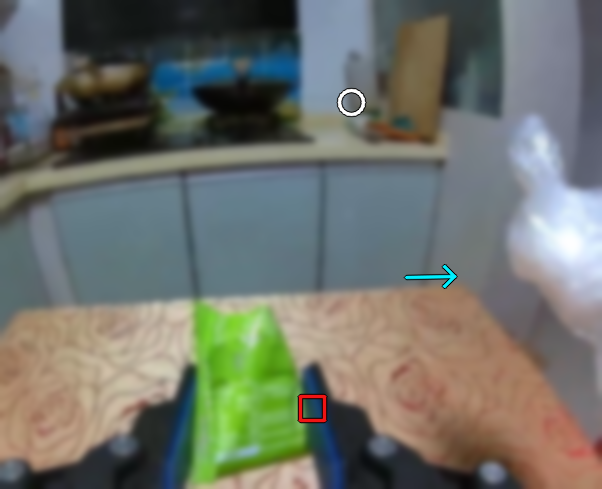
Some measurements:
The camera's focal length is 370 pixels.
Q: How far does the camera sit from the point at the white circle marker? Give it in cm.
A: 144.6 centimetres
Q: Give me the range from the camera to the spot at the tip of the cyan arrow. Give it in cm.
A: 106.1 centimetres
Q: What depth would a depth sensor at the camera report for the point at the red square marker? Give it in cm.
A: 9.5 centimetres
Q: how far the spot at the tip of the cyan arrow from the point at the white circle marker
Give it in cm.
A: 80.7 centimetres
